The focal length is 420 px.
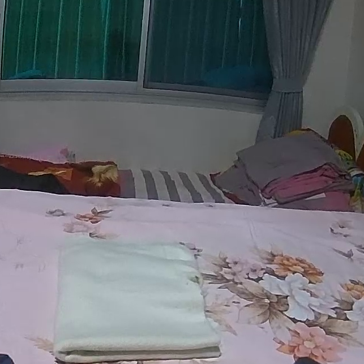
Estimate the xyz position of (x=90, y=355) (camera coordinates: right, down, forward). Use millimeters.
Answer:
(-95, 179, 403)

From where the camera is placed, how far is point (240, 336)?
18.94 inches

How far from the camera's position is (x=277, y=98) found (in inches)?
93.32

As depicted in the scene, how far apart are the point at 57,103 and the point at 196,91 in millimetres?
786

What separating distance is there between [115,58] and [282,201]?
1.220 meters

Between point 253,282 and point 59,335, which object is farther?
point 253,282

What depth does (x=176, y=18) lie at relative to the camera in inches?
90.27

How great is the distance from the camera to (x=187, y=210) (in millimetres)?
916

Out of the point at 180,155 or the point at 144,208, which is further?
the point at 180,155

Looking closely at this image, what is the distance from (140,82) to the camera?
2.329 metres

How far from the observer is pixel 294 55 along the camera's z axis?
231.3 cm

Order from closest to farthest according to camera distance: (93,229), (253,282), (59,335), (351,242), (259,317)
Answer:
(59,335) → (259,317) → (253,282) → (93,229) → (351,242)

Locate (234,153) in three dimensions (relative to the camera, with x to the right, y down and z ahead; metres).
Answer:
(0.308, -0.171, 2.465)

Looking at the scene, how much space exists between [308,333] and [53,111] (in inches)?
79.74

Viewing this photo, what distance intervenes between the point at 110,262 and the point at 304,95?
2.156 meters

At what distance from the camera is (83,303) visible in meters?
0.461

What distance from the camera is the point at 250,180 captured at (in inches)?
80.78

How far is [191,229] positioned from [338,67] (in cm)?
204.9

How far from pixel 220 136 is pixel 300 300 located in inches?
74.56

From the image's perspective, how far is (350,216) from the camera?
103.5cm

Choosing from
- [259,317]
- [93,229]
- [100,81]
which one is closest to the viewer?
[259,317]

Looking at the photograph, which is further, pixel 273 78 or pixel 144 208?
pixel 273 78

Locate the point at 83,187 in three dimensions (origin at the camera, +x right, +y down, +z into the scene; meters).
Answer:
(-0.390, 0.015, 1.635)
